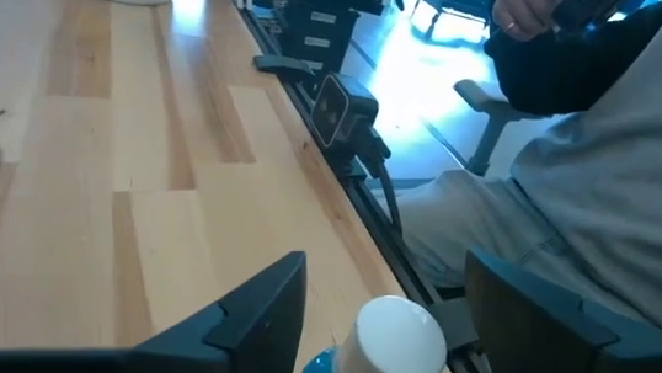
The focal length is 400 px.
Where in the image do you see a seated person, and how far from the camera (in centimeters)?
(647,180), 49.7 centimeters

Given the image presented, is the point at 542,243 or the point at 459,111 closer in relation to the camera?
the point at 542,243

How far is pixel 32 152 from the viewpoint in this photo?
0.751 feet

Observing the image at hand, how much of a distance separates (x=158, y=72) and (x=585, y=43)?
1.840 ft

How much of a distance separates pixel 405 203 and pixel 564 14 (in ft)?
1.151

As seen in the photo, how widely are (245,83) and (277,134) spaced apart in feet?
0.267

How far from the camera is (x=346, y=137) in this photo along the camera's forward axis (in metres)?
0.289

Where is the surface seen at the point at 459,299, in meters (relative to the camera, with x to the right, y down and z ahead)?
(0.074, 0.065, 0.222)

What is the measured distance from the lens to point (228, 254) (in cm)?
21.1

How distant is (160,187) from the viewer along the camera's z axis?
0.769ft

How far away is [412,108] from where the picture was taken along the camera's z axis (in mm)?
2553

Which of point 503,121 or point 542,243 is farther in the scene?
point 503,121

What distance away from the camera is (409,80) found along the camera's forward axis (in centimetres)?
294.2

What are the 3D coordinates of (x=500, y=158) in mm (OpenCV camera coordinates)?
(384, -64, 884)

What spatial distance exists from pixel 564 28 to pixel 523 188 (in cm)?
31.1

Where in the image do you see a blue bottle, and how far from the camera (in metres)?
(377, 364), 0.081 metres

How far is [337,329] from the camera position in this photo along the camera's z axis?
0.193 m

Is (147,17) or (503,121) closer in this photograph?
(147,17)

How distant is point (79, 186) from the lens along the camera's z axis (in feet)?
0.718
